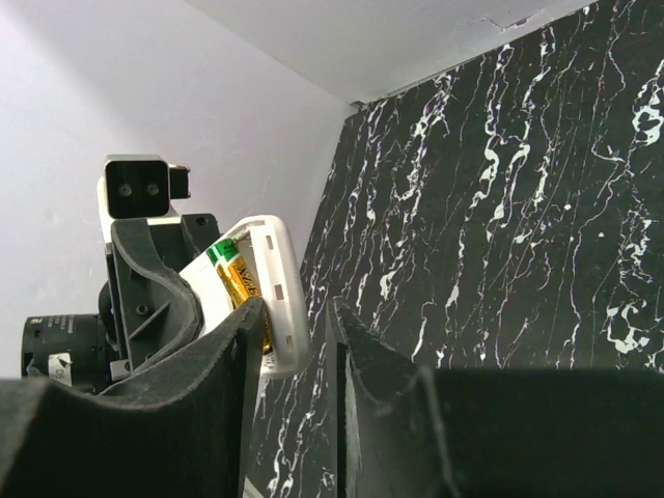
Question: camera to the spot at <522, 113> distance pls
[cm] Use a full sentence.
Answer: Looking through the camera, the spot at <522, 113> is about 55 cm away.

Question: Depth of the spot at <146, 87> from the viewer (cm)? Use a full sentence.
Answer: From where the picture was taken, the spot at <146, 87> is about 73 cm away.

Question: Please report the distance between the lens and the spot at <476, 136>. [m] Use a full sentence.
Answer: From where the picture was taken, the spot at <476, 136> is about 0.60 m away.

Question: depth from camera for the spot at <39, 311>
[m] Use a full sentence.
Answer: The estimated depth of the spot at <39, 311> from the camera is 0.65 m.

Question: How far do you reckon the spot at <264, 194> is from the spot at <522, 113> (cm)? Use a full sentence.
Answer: As the crow flies, the spot at <264, 194> to the spot at <522, 113> is 47 cm.

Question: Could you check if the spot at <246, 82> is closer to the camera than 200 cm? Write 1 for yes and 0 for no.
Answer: 1

